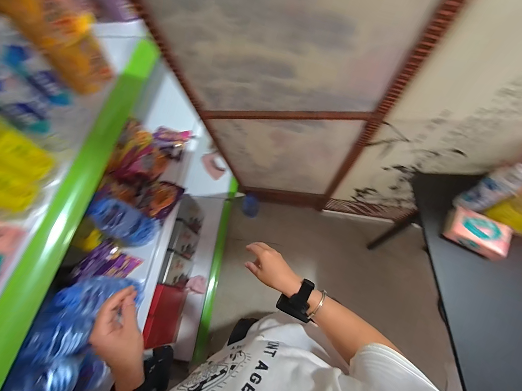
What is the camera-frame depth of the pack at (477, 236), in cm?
68.1
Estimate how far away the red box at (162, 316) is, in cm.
103.9
